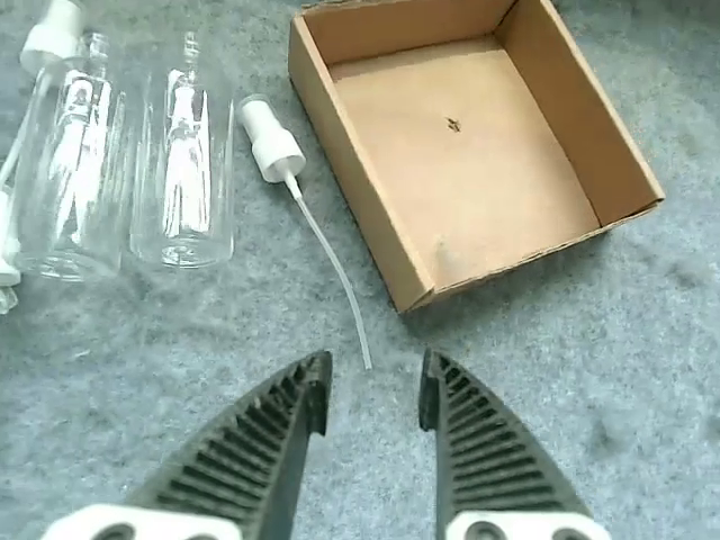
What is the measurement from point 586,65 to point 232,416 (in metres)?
0.275

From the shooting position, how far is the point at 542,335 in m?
0.272

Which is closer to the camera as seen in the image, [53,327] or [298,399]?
[298,399]

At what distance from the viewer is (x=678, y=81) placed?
36.1cm

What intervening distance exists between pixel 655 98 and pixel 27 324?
39.2 cm

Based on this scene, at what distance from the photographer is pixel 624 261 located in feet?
0.984

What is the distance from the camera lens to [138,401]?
0.217 m

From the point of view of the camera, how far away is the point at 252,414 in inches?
4.04

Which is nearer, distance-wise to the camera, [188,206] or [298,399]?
[298,399]

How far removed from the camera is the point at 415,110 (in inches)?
11.57

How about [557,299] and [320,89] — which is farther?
[557,299]

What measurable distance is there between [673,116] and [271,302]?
0.301m

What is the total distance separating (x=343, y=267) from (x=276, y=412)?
15.4 cm

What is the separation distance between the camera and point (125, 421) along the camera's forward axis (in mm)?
213

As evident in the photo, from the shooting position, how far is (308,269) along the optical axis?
25.1cm

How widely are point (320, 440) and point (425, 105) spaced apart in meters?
0.194

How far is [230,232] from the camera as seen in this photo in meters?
0.247

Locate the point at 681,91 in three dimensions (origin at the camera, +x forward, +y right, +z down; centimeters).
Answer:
(35.8, 21.7, -12.6)

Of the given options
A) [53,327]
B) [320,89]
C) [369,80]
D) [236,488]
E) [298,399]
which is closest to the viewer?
[236,488]

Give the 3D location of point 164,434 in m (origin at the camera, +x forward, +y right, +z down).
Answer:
(0.215, -0.088, 0.069)

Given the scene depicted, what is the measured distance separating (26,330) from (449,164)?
0.220 m

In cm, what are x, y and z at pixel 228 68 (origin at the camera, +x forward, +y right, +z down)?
(27.3, -7.7, -10.9)

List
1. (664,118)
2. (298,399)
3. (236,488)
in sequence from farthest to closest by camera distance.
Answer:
(664,118) > (298,399) > (236,488)
